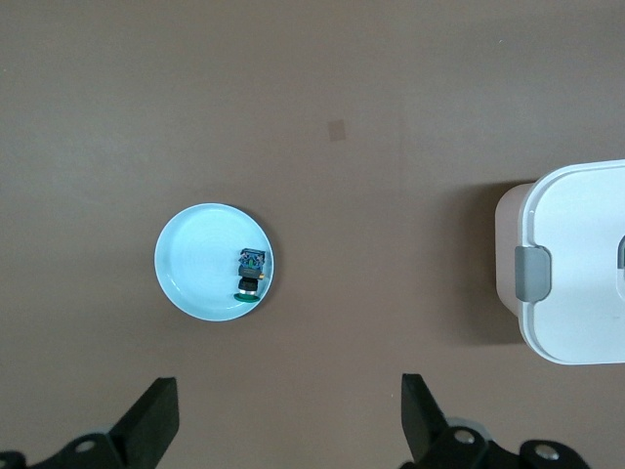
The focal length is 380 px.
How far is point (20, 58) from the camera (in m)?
0.562
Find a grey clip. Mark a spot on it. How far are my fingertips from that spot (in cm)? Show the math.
Where the fingertips would meet: at (291, 381), depth ~ 16.4 cm
Grey clip: at (535, 272), depth ~ 42.7 cm
Forward = object depth - fingertip depth = 42.7 - 16.4 = 26.3 cm
Right of the fingertips ~ 26.1 cm
Down from the fingertips ~ -2.4 cm
Straight-line distance = sqrt(forward**2 + right**2 + down**2) = sqrt(26.3**2 + 26.1**2 + (-2.4)**2) = 37.1 cm
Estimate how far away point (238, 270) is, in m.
0.568
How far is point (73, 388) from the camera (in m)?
0.634
